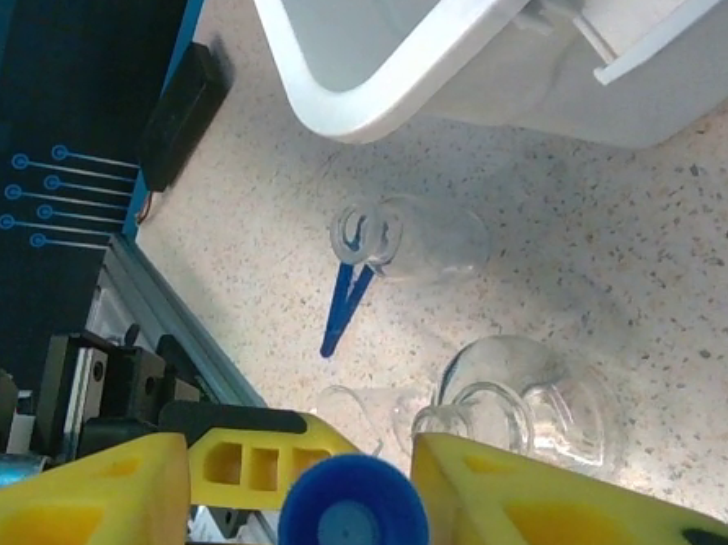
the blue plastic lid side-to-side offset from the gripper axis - 0.2 inches to the right.
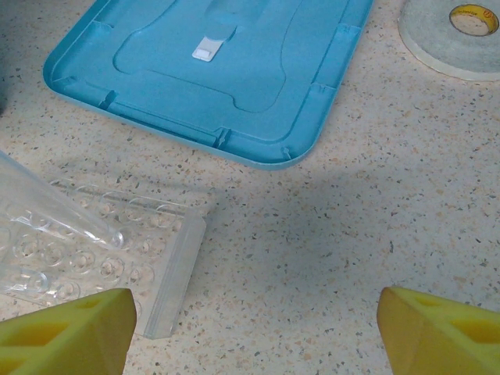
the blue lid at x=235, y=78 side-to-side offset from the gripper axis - 0.6 inches to the left.
